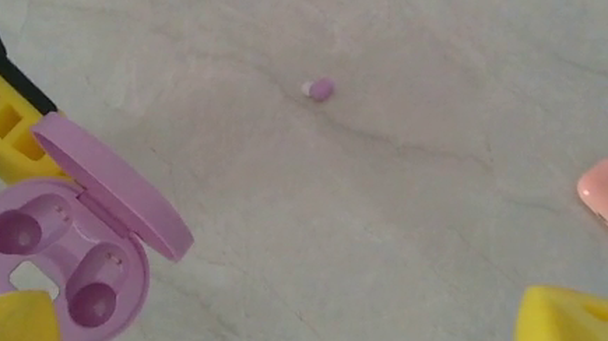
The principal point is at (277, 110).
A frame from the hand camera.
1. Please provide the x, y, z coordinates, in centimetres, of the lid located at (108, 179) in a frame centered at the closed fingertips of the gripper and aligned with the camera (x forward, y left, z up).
(5.7, 4.8, 1.6)
